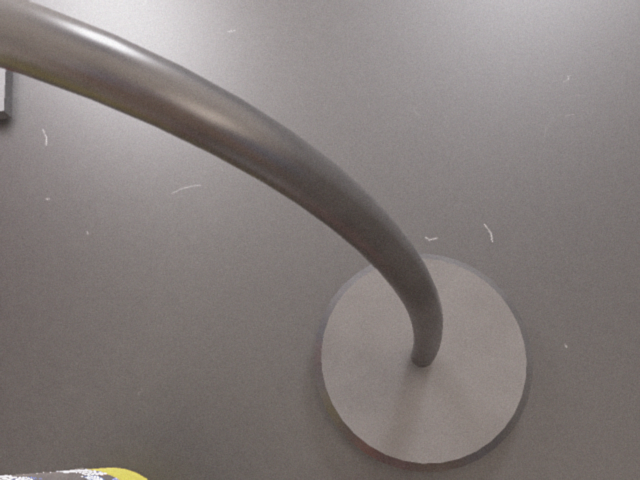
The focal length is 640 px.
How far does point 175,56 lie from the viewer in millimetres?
487

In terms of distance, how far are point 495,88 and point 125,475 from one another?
35.6 centimetres

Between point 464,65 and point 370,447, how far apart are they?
27.8cm

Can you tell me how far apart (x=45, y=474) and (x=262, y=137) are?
0.242 m

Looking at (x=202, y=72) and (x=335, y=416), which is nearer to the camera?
(x=335, y=416)

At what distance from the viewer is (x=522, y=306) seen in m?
0.409

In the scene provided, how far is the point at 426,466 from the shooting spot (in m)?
0.368

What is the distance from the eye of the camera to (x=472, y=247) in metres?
0.424

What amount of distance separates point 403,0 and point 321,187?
38.0cm

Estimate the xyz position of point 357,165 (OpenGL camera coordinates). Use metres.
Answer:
(0.026, 0.052, -0.448)

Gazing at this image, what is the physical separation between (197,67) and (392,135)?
0.518ft

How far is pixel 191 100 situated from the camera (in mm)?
130

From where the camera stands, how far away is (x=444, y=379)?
38.1 centimetres

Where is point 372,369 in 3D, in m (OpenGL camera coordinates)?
(0.032, -0.079, -0.386)

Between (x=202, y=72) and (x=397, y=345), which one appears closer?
(x=397, y=345)

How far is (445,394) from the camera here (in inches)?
14.89

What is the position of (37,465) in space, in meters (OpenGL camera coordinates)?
(-0.177, -0.141, -0.399)

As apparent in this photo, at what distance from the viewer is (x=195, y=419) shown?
15.80 inches

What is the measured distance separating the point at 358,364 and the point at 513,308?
10.2 centimetres

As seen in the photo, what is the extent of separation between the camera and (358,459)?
0.387 metres
